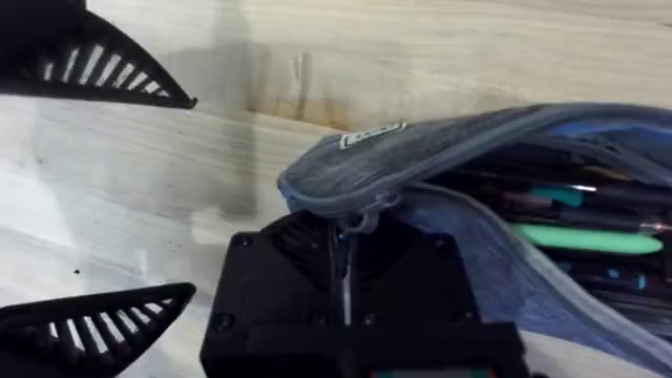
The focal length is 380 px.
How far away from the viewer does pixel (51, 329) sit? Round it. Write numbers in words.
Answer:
Sixteen centimetres.
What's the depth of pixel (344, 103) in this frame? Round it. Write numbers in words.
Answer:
Twenty-five centimetres.
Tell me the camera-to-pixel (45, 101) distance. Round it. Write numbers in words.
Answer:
Thirty-one centimetres.
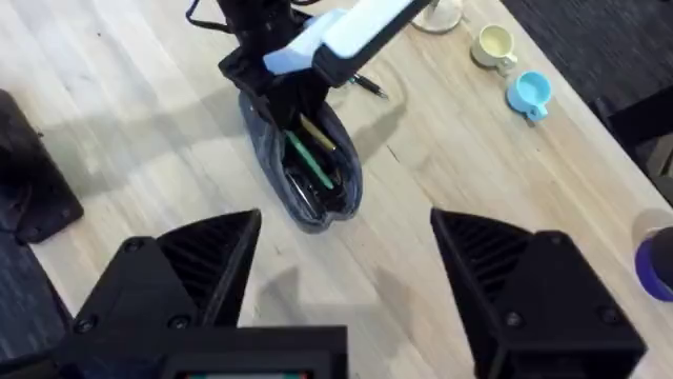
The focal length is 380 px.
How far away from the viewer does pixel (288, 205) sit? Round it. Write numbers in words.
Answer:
Fifty centimetres.
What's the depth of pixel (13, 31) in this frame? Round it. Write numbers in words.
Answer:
Fifty-two centimetres.
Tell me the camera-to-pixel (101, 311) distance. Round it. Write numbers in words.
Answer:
Eleven centimetres.
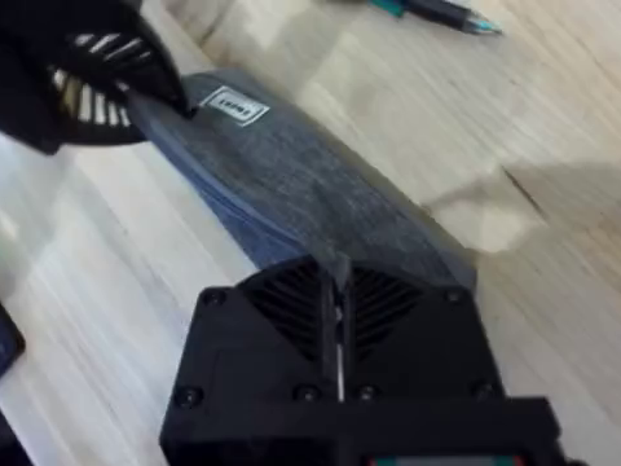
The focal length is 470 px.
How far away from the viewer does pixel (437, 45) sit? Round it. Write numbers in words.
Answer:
Twenty-seven centimetres.
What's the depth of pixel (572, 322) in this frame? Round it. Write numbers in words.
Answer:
Twenty-five centimetres.
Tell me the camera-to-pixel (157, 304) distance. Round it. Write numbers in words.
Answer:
Thirty-six centimetres.
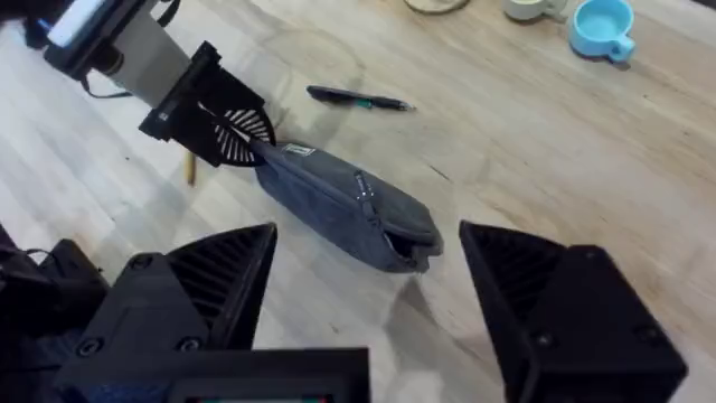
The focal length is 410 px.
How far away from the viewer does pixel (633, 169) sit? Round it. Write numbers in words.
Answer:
Forty-two centimetres.
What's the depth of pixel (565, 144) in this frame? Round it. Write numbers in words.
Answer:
Forty-four centimetres.
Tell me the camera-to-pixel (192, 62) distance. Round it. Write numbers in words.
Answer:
Thirty-eight centimetres.
